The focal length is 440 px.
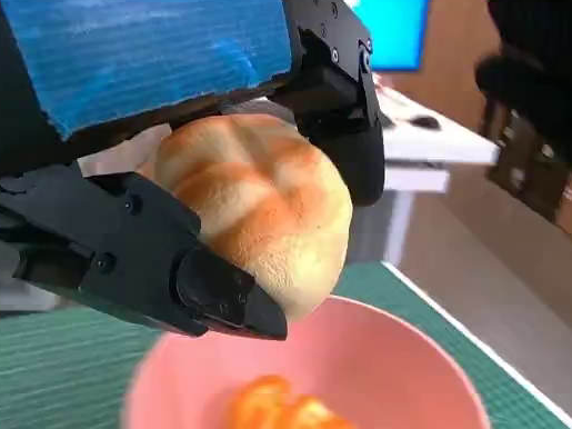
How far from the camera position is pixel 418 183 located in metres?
1.142

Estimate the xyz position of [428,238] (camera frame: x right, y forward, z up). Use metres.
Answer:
(0.757, 2.297, -0.126)

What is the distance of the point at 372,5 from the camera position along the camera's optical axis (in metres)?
1.137

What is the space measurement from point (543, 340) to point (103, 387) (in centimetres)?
171.4

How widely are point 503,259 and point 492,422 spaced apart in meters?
2.046

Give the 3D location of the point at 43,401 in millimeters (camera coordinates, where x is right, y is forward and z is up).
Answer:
(-181, 335, -140)

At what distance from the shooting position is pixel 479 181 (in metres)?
3.217

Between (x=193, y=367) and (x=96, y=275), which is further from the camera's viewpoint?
(x=193, y=367)

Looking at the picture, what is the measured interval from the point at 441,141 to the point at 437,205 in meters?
1.740

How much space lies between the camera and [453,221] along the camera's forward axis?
8.299 feet

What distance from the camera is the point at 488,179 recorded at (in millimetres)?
3113

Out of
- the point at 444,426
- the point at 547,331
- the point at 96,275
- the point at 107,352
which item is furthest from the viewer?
the point at 547,331

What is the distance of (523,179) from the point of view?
2.729 m

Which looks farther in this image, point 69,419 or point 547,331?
point 547,331

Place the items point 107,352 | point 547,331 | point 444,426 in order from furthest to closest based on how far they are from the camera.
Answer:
point 547,331, point 107,352, point 444,426

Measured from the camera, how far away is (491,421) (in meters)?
0.350

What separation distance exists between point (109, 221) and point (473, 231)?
2591 millimetres

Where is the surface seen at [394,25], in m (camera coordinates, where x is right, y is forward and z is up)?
(0.303, 1.181, 0.527)

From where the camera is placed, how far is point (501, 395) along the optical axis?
1.242ft

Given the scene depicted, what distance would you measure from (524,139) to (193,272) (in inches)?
121.20

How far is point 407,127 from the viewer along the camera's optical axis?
117.7 cm

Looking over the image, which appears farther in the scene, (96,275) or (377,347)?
(377,347)
